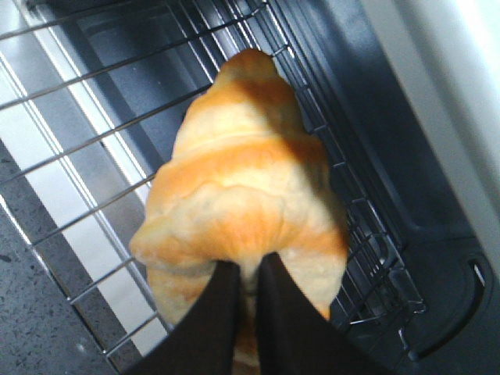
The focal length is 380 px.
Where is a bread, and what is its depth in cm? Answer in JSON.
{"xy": [242, 193], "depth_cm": 11.4}
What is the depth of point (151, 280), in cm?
12.6
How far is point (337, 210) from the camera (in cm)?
13.0
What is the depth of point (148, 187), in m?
0.191
